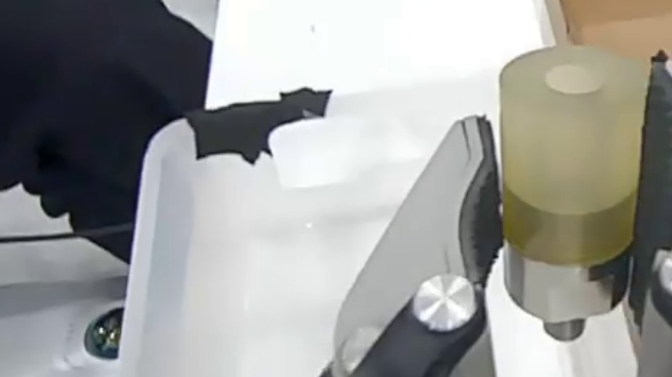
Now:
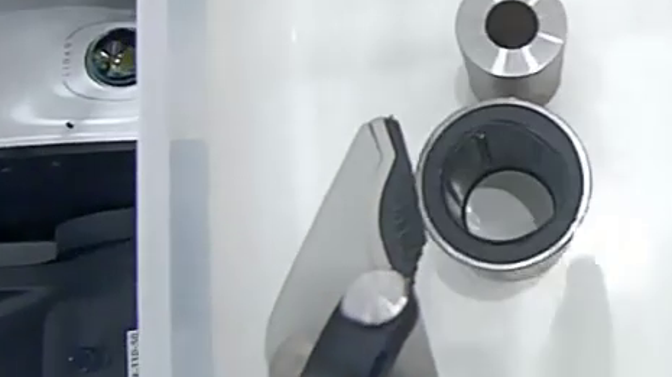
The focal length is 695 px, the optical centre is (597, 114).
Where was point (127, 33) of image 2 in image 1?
[120, 313]
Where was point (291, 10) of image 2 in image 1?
[245, 286]
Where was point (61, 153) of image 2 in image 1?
out of view
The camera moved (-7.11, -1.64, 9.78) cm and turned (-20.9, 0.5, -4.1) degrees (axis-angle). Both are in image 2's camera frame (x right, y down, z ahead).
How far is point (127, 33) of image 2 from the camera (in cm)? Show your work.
Same point in image 1: (120, 313)
Lens distortion: too large to triangulate
Estimated depth: about 49.0 cm
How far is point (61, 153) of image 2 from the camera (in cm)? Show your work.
Same point in image 1: out of view, so can't triangulate
Estimated depth: about 47.7 cm
